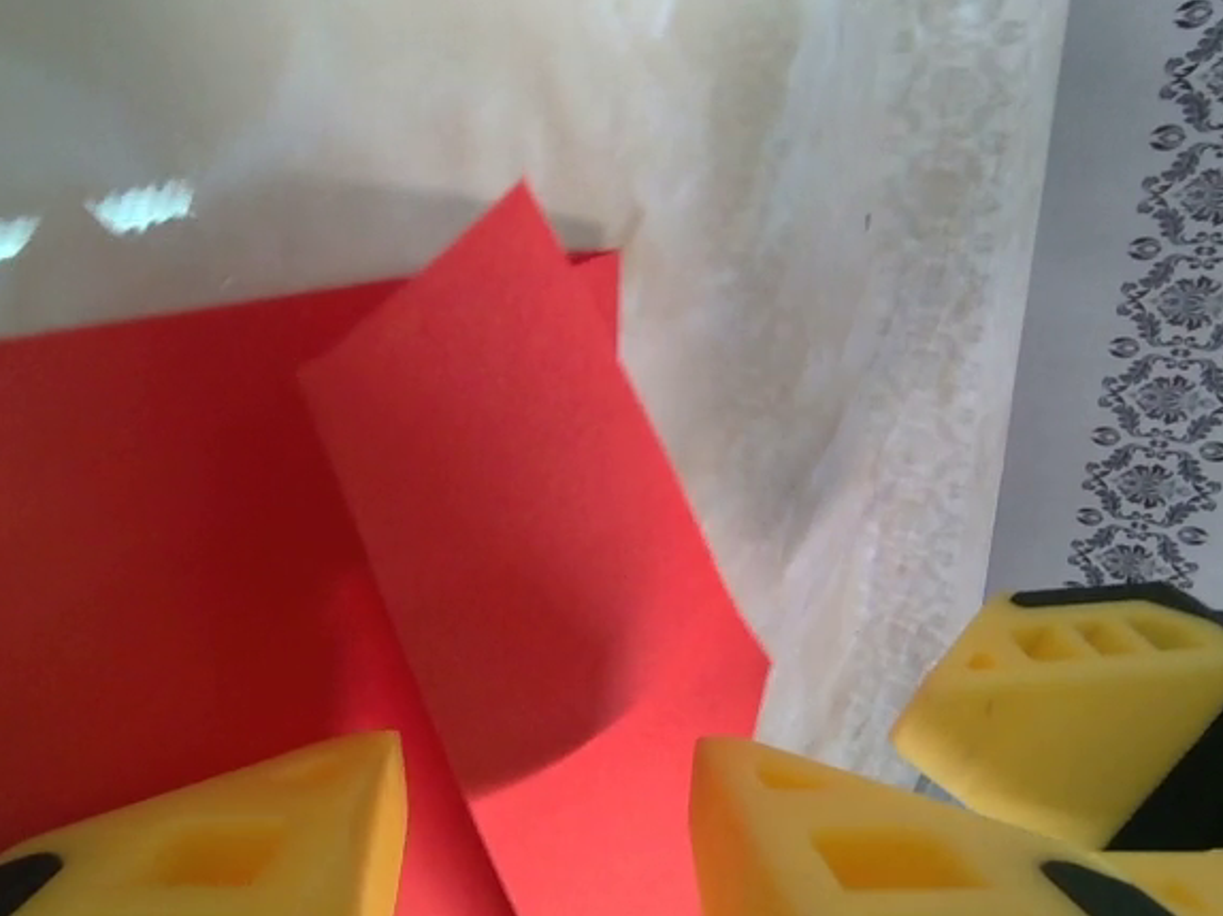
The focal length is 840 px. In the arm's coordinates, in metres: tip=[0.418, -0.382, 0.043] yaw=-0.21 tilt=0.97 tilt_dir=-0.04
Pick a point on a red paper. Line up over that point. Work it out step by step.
Red paper: pixel (118, 546)
Where the gripper would land: (455, 730)
Error right in the picture ~ -0.032 m
Error up in the picture ~ 0.033 m
Picture right, in the arm's axes = (cos(yaw), sin(yaw)) = (cos(-0.21), sin(-0.21)) = (0.978, -0.208)
Picture up, in the arm's axes = (-sin(yaw), cos(yaw)) = (0.208, 0.978)
Move = error right * picture right + error up * picture up = -0.032 * (0.978, -0.208) + 0.033 * (0.208, 0.978) = (-0.024, 0.039) m
New position = tip + move = (0.418, -0.382) + (-0.024, 0.039) = (0.394, -0.343) m
Length of the move = sqrt((-0.024)**2 + 0.039**2) = 0.046 m
Lined up before moving (within 0.02 m)? 0.046 >= 0.02, so no
